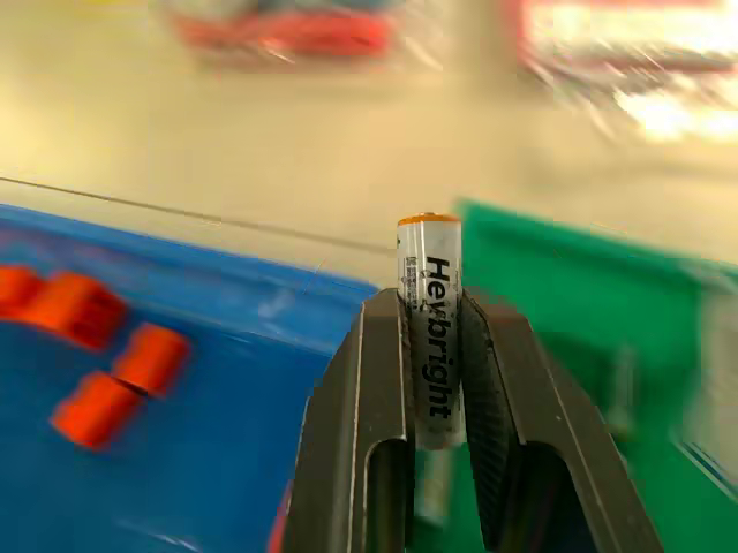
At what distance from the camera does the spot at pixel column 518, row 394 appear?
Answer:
0.062 metres
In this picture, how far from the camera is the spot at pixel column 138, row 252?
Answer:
0.244 metres
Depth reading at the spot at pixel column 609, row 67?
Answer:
0.290 metres
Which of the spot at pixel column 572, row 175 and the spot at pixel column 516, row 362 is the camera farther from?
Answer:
the spot at pixel column 572, row 175
